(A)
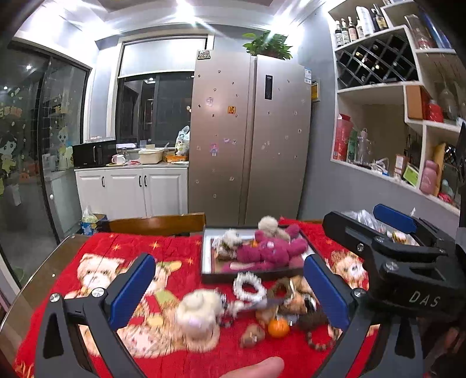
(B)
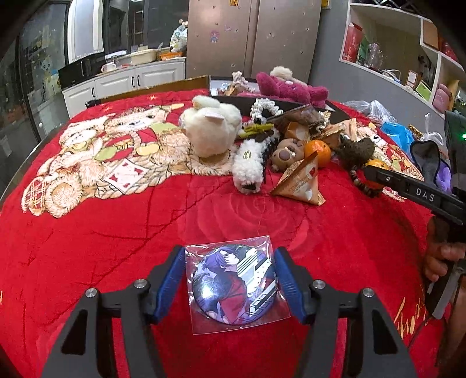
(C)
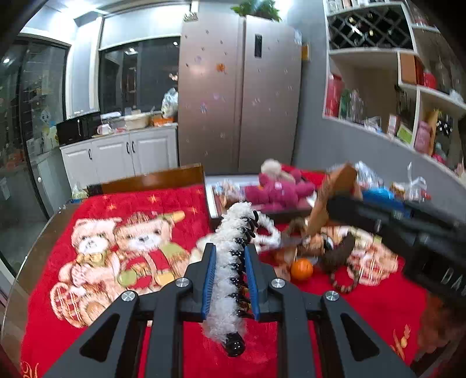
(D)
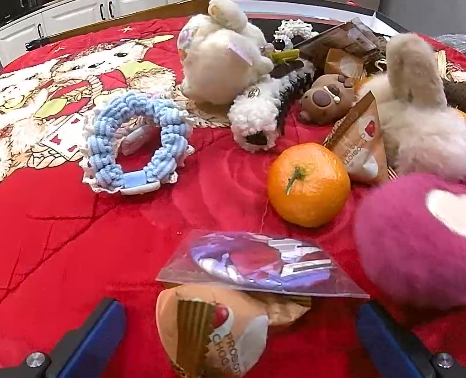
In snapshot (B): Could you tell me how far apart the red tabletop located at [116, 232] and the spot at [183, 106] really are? 0.291 meters
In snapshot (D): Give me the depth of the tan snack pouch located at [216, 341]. 0.065 meters
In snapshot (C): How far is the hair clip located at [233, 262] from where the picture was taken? 0.116 meters
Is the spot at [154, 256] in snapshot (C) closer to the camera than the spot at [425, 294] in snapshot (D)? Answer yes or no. no
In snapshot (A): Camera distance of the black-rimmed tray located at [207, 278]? 0.347 meters
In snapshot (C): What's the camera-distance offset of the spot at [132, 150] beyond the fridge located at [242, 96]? 0.383 meters
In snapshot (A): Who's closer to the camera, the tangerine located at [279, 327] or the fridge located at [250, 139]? the tangerine
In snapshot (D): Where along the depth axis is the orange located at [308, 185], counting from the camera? 0.118 meters
